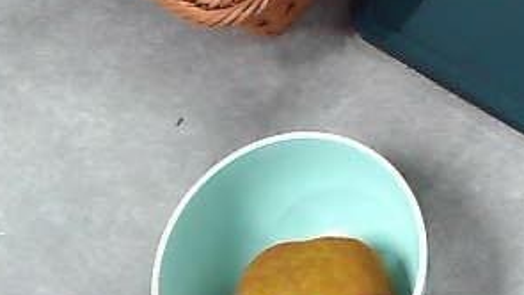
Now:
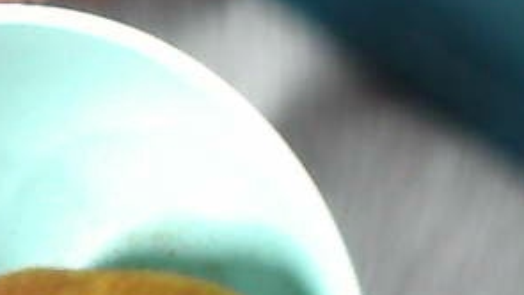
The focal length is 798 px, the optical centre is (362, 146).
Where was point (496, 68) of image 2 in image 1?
[487, 72]
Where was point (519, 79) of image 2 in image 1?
[499, 77]
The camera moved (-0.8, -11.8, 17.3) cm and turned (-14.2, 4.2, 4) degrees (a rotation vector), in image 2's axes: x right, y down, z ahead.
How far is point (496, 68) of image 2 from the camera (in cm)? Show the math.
Same point in image 1: (487, 72)
Lens distortion: small
With the camera's turn undone = (487, 72) rotated by (14.2, -4.2, -4) degrees = (420, -142)
Shift in y = -142 - 68 = -210 px
Pixels from centre = -142 - 146 = -288 px
Depth = (focal length * move down - pixels from centre * move ahead) / shift = (798 * (-11.8) - (-288) * 17.3) / (-210) = (-9416.4 - (-4982.4)) / (-210) = -4434 / (-210) = 21.1 cm
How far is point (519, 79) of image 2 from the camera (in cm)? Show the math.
Same point in image 1: (499, 77)
Lens distortion: small
With the camera's turn undone = (499, 77) rotated by (14.2, -4.2, -4) degrees = (433, -137)
Shift in y = -137 - 79 = -216 px
Pixels from centre = -137 - 146 = -283 px
Depth = (focal length * move down - pixels from centre * move ahead) / shift = (798 * (-11.8) - (-283) * 17.3) / (-216) = (-9416.4 - (-4895.9)) / (-216) = -4520.5 / (-216) = 20.9 cm
